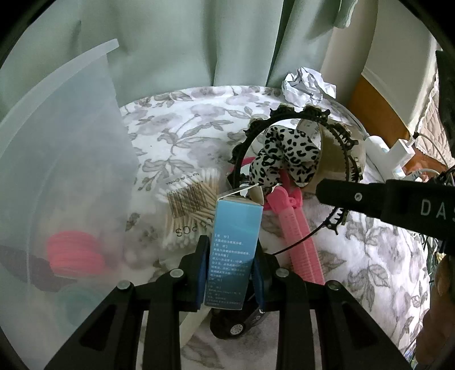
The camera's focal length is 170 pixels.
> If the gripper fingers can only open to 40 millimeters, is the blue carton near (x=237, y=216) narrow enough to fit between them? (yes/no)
Yes
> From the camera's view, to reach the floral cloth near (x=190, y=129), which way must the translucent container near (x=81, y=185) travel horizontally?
Right
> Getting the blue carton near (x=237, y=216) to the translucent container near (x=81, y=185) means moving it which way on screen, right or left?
Left
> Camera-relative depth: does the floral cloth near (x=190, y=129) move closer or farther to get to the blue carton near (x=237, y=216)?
Closer
